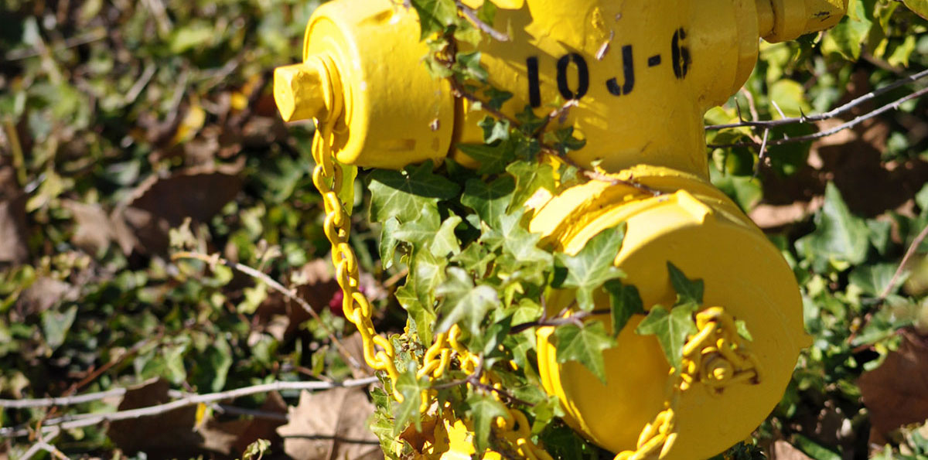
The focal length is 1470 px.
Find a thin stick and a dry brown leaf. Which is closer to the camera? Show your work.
Thin stick: at (277, 288), depth: about 110.7 cm
Dry brown leaf: at (172, 205), depth: about 125.5 cm
Compare the depths: 110.7 < 125.5
Closer: thin stick
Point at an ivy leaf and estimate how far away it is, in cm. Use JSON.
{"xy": [834, 235], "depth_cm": 112.8}
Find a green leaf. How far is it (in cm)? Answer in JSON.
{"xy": [407, 192], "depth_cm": 82.9}
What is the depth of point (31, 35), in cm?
153.4
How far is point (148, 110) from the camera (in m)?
1.428
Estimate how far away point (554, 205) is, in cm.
81.1
